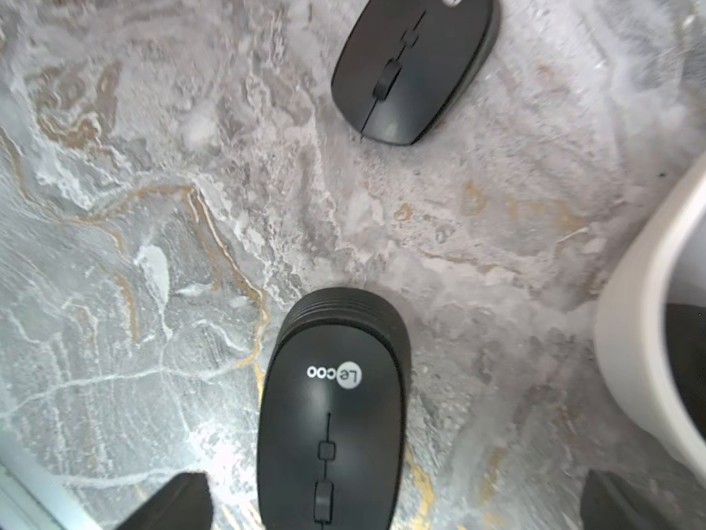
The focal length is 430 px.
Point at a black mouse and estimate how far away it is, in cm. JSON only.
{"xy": [422, 39], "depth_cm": 19.8}
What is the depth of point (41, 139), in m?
0.214
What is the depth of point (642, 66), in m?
0.220
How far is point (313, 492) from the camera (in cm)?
16.1
